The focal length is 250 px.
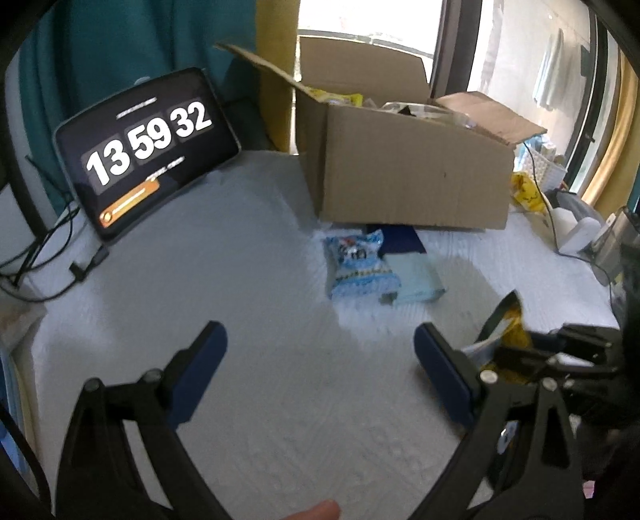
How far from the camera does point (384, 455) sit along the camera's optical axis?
0.119 metres

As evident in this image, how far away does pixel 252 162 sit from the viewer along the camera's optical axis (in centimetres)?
35.6

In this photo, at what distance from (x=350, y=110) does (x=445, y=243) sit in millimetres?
189

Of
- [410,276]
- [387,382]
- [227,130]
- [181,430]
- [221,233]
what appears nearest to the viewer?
[181,430]

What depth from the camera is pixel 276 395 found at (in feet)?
0.476

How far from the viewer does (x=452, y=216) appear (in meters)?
0.241

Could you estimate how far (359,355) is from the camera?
17.1 centimetres

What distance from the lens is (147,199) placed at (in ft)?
0.804

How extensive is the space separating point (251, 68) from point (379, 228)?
0.325 metres

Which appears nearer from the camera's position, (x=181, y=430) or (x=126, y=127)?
(x=181, y=430)

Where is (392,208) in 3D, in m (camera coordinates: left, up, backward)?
(-0.070, 0.049, -0.225)

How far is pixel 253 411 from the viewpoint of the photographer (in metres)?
0.135

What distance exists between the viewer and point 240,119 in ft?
1.147

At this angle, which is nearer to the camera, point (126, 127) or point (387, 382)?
point (387, 382)

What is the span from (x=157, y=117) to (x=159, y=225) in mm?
150

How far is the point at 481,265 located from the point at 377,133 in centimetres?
19.5

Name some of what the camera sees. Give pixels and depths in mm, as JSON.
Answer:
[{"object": "white tablecloth", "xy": [260, 280], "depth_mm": 209}]

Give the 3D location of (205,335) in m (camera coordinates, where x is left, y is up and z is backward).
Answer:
(0.047, -0.032, -0.092)
